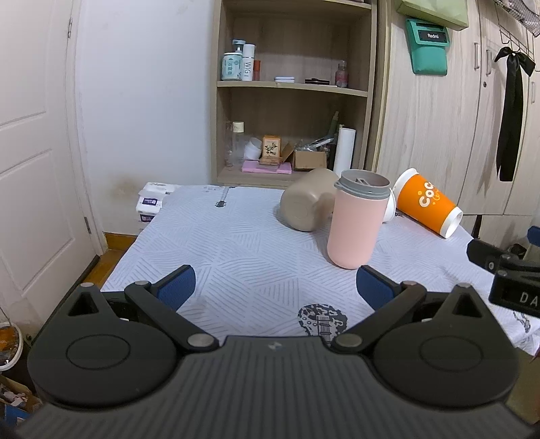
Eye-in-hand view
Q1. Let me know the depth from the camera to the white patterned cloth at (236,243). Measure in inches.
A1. Roughly 13.2 inches from the viewpoint.

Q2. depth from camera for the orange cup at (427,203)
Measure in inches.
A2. The depth is 15.2 inches.

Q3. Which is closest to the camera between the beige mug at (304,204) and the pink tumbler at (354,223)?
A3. I'd say the pink tumbler.

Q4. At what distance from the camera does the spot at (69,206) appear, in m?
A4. Maybe 0.989 metres.

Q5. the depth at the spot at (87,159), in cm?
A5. Depth: 109.9 centimetres.

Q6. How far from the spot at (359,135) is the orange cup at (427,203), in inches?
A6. Roughly 17.3 inches in a straight line.

